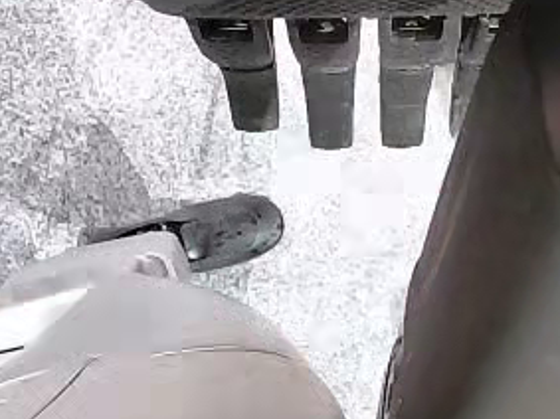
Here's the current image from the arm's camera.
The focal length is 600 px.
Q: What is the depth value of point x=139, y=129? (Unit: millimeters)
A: 587 mm.
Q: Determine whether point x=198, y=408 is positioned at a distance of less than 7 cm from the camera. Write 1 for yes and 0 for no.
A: 0
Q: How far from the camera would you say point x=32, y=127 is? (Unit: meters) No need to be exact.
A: 0.57 m.
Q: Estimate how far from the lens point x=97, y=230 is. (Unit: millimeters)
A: 581 mm.
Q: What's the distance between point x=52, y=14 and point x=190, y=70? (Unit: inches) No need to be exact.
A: 5 in.
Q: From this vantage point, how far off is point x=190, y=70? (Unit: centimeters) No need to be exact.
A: 59 cm.
